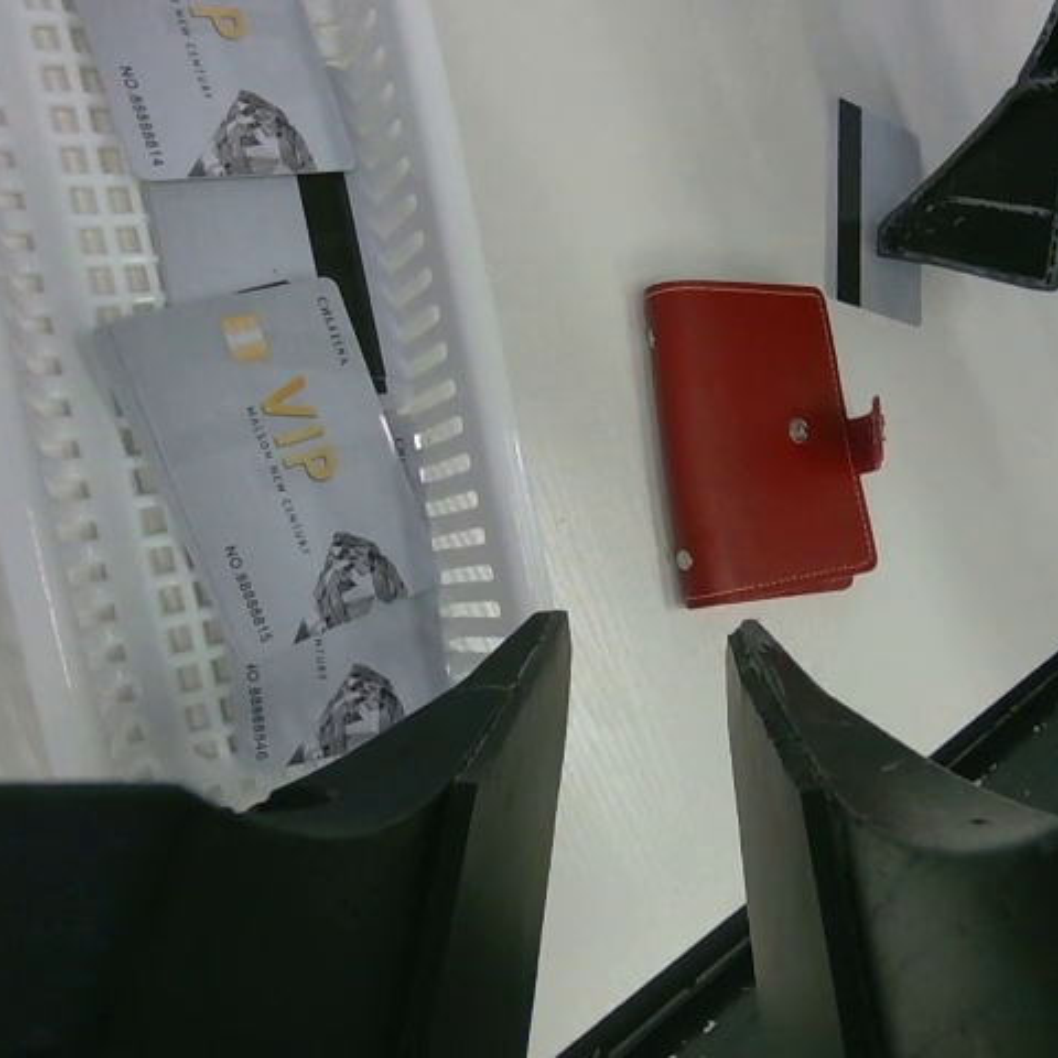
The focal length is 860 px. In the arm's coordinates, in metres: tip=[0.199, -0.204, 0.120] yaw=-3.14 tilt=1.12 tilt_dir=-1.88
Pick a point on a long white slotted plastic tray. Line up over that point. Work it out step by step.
Long white slotted plastic tray: pixel (40, 254)
Where the gripper would land: (444, 649)
Error right in the picture ≈ -0.101 m
Error up in the picture ≈ 0.087 m
Picture right, in the arm's axes = (cos(yaw), sin(yaw)) = (cos(-3.14), sin(-3.14)) = (-1.000, -0.002)
Picture up, in the arm's axes = (-sin(yaw), cos(yaw)) = (0.002, -1.000)
Move = error right · picture right + error up · picture up = -0.101 · (-1.000, -0.002) + 0.087 · (0.002, -1.000) = (0.101, -0.087) m
New position = tip + move = (0.199, -0.204) + (0.101, -0.087) = (0.300, -0.291) m
Length of the move = √(0.101² + (-0.087)²) = 0.133 m
Lined up to begin with (within 0.02 m)? 0.133 ≥ 0.02, so no
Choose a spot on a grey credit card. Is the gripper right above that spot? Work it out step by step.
Grey credit card: pixel (217, 87)
Where the gripper would land: (444, 649)
Error right in the picture ≈ -0.069 m
Error up in the picture ≈ 0.137 m
Picture right, in the arm's axes = (cos(yaw), sin(yaw)) = (cos(-3.14), sin(-3.14)) = (-1.000, -0.002)
Picture up, in the arm's axes = (-sin(yaw), cos(yaw)) = (0.002, -1.000)
Move = error right · picture right + error up · picture up = -0.069 · (-1.000, -0.002) + 0.137 · (0.002, -1.000) = (0.069, -0.137) m
New position = tip + move = (0.199, -0.204) + (0.069, -0.137) = (0.268, -0.341) m
Length of the move = √(0.069² + (-0.137)²) = 0.153 m
Lined up (within 0.02 m)? 0.153 ≥ 0.02, so no
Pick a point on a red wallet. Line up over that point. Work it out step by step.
Red wallet: pixel (765, 457)
Where the gripper would land: (444, 649)
Error right in the picture ≈ 0.103 m
Error up in the picture ≈ 0.065 m
Picture right, in the arm's axes = (cos(yaw), sin(yaw)) = (cos(-3.14), sin(-3.14)) = (-1.000, -0.002)
Picture up, in the arm's axes = (-sin(yaw), cos(yaw)) = (0.002, -1.000)
Move = error right · picture right + error up · picture up = 0.103 · (-1.000, -0.002) + 0.065 · (0.002, -1.000) = (-0.103, -0.065) m
New position = tip + move = (0.199, -0.204) + (-0.103, -0.065) = (0.096, -0.269) m
Length of the move = √((-0.103)² + (-0.065)²) = 0.122 m
Lined up to begin with (within 0.02 m)? 0.122 ≥ 0.02, so no
